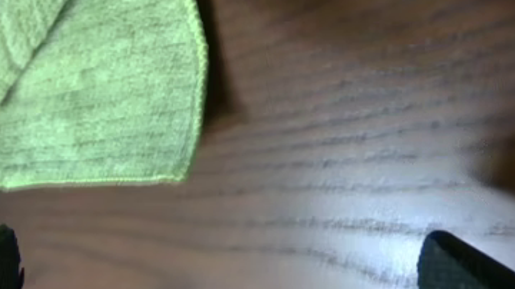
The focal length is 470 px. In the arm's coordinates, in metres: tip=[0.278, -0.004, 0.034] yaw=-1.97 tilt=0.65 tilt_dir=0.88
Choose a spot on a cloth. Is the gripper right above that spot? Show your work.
Cloth: pixel (0, 17)
Going straight down, the gripper lands at: (315, 181)
Offset right in the picture ≈ -0.127 m
Offset up in the picture ≈ 0.041 m
Picture right, in the arm's axes = (cos(yaw), sin(yaw)) = (cos(-1.97), sin(-1.97)) = (-0.389, -0.921)
Picture up, in the arm's axes = (-sin(yaw), cos(yaw)) = (0.921, -0.389)
Move = offset right × picture right + offset up × picture up = -0.127 × (-0.389, -0.921) + 0.041 × (0.921, -0.389) = (0.087, 0.101) m
Goal = tip + move = (0.278, -0.004) + (0.087, 0.101) = (0.365, 0.097) m
Distance to move = √(0.087² + 0.101²) = 0.133 m
Lined up (within 0.02 m)? 0.133 ≥ 0.02, so no
